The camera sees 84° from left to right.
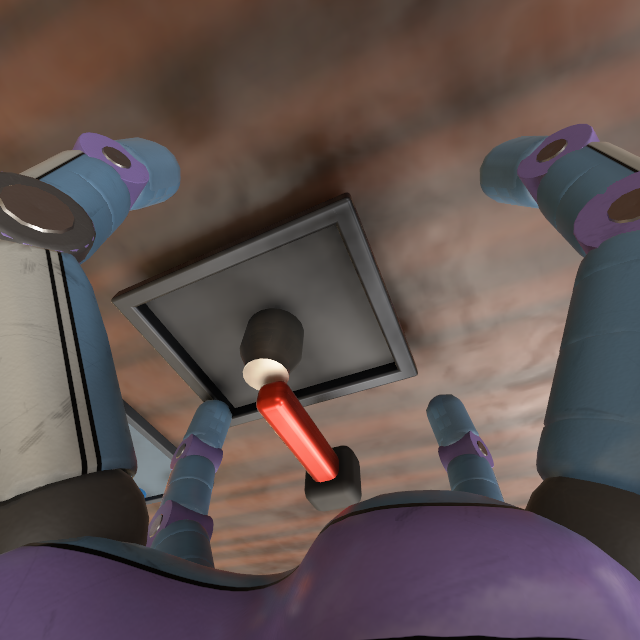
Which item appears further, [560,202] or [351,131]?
[351,131]

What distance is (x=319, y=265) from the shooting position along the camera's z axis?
0.17m

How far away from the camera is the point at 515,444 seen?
10.84 inches

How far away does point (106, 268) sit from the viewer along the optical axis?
0.641 feet

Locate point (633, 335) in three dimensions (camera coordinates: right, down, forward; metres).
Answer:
(0.049, 0.002, 0.055)

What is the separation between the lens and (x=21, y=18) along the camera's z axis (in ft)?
0.44

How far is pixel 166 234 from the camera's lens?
0.18 metres

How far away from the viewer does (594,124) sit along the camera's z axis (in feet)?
0.48

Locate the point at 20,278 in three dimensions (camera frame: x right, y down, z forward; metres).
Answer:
(-0.052, -0.007, 0.061)

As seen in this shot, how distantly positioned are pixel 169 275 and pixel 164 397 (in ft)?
0.41

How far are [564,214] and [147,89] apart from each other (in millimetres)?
160

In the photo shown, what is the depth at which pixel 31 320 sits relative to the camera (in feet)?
0.19

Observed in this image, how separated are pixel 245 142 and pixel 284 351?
0.10m

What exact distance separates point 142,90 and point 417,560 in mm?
183

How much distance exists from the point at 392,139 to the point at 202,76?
82 millimetres

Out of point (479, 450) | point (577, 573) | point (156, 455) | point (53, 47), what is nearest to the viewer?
point (577, 573)

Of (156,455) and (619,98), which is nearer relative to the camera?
(619,98)

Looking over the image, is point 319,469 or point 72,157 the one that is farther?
point 319,469

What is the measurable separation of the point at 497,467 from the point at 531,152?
269mm

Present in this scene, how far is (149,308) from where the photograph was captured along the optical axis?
18.8 centimetres

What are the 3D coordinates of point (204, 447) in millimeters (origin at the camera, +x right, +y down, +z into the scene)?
(-62, 68, 187)

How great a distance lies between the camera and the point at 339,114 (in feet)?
0.49

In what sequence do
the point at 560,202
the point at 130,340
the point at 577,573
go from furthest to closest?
the point at 130,340 > the point at 560,202 > the point at 577,573
